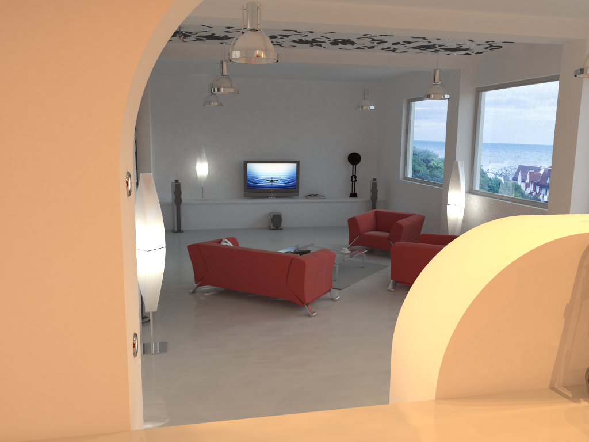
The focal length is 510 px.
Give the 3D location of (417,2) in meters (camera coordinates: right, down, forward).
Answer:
(1.24, -2.21, 5.16)

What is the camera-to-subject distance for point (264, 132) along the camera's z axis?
12.4 metres

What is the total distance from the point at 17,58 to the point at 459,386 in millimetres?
2188

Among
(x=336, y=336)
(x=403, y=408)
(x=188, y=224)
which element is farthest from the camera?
(x=188, y=224)

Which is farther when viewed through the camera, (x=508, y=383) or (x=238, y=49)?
(x=238, y=49)

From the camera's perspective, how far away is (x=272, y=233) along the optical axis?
11447 mm

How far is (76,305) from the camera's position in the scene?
1891 millimetres

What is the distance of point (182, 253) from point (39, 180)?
7727 millimetres

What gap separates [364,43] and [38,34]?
6.34 meters

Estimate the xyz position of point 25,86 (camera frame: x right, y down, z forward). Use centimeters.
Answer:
(-92, -46, 174)

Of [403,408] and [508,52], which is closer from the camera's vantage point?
[403,408]

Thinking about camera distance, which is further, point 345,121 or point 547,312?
point 345,121

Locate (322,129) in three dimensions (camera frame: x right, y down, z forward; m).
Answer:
(0.71, -2.28, 12.65)

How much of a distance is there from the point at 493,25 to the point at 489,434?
4.91 m

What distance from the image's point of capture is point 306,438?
1971 mm

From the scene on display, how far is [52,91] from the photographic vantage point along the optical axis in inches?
69.2

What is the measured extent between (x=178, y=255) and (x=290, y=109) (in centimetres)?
501

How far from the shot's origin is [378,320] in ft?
19.9

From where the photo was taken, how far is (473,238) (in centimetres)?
262

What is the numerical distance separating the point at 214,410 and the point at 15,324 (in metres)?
2.49

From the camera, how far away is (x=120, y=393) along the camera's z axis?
1.98 meters

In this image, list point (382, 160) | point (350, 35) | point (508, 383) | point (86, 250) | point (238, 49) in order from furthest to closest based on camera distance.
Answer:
point (382, 160) → point (350, 35) → point (238, 49) → point (508, 383) → point (86, 250)

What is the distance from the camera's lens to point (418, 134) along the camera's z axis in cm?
1098
